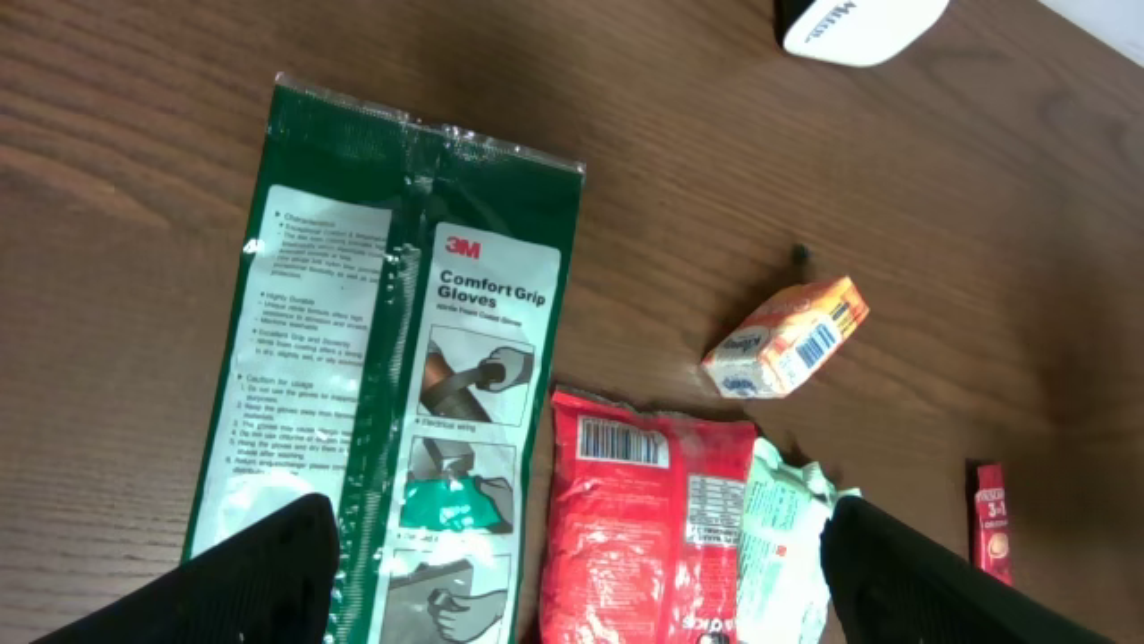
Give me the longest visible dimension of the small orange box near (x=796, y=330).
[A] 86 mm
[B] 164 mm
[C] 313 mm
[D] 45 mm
[A]

